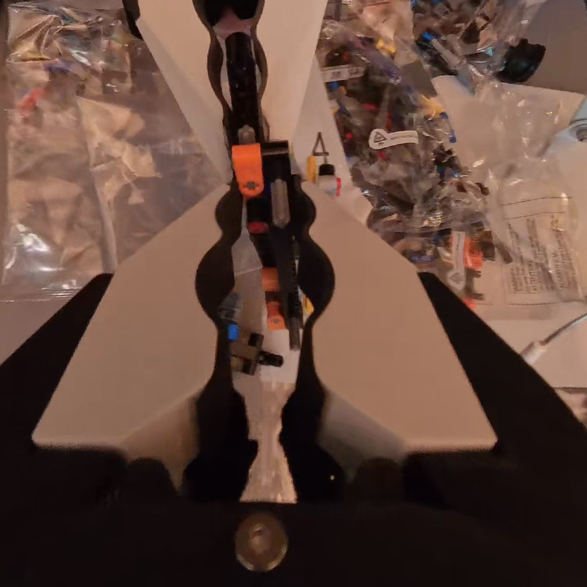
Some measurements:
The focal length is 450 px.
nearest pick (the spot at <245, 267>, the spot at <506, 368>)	The spot at <506, 368>.
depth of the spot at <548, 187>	32 cm.
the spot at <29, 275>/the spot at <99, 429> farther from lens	The spot at <29, 275>.
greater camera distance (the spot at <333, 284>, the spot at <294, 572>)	The spot at <333, 284>.
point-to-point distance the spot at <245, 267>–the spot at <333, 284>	21 cm.
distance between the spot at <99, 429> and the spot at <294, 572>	3 cm.
